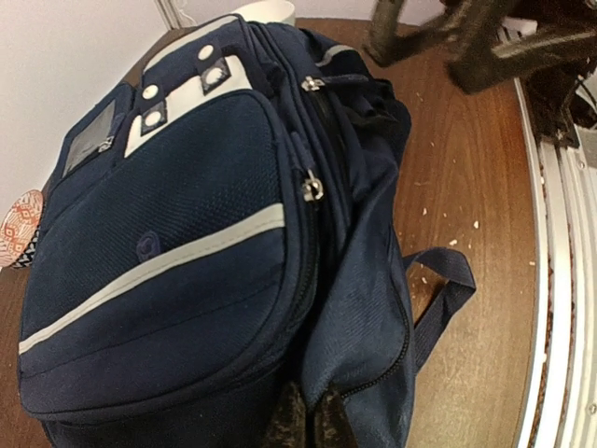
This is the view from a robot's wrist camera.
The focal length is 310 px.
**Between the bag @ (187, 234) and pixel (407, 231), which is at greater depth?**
Pixel (407, 231)

